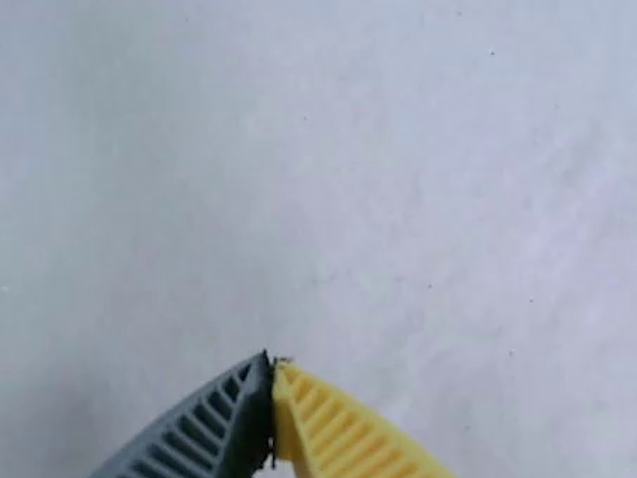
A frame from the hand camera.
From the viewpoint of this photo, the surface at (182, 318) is 19.0 centimeters away.
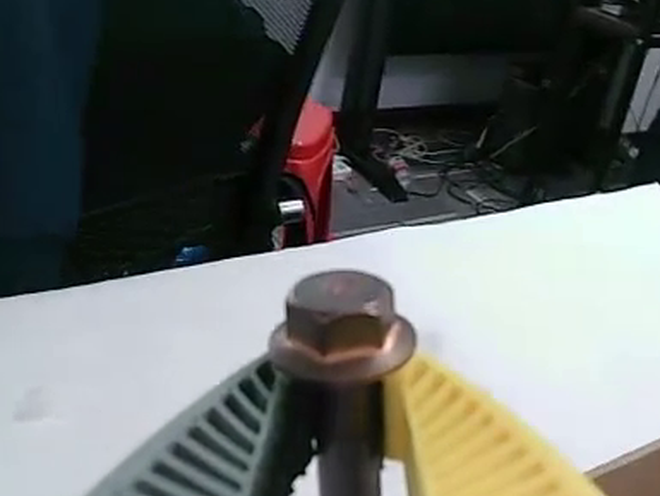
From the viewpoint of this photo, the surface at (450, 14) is 244.2 centimeters away.
